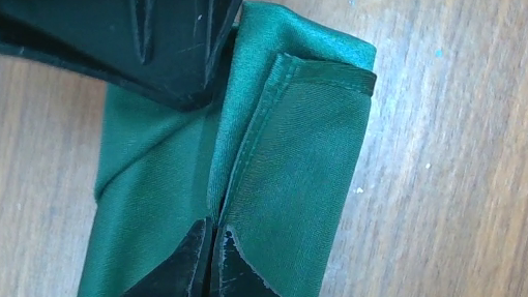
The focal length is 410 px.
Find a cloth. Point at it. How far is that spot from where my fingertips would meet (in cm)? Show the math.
Where the fingertips would meet: at (215, 232), depth ≈ 14.8 cm
Cloth: at (262, 161), depth ≈ 14.8 cm
Ahead = object depth - fingertip depth = 14.8 - 14.8 = 0.0 cm
Right of the fingertips ≈ 1.7 cm
Down from the fingertips ≈ -2.6 cm
Distance = √(ahead² + right² + down²) = √(0.0² + 1.7² + (-2.6)²) = 3.1 cm
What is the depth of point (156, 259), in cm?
16.1
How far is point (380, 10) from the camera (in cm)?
16.6
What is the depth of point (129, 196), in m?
0.16
